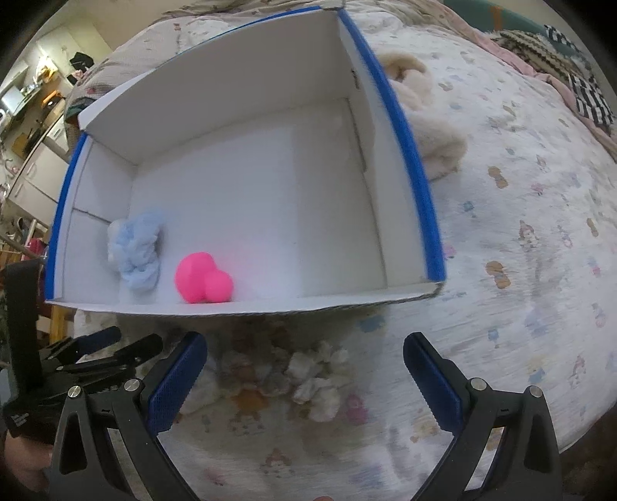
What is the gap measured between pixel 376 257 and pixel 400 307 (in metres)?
0.046

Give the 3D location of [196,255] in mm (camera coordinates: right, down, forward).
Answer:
(-93, -10, 186)

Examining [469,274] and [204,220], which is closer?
[469,274]

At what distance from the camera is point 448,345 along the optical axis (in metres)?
0.156

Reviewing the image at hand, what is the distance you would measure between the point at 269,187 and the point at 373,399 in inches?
8.27

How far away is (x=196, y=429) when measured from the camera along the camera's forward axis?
0.559ft

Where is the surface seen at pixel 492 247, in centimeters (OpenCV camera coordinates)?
(17.2, -1.9, 17.0)

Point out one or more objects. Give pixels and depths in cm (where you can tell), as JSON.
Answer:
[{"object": "patterned bedsheet", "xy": [521, 251]}, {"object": "pink rounded soft toy", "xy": [203, 278], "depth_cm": 18.6}]

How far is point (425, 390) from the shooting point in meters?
0.079

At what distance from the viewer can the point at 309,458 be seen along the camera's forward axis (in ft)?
0.480

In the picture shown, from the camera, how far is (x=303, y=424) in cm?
15.9

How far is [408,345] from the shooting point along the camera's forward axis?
0.325 ft

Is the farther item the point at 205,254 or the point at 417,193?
the point at 205,254

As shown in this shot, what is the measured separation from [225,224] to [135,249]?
0.103m

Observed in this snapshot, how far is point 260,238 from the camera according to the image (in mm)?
214

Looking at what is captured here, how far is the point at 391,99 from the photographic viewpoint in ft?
0.274

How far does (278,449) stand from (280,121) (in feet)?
1.078
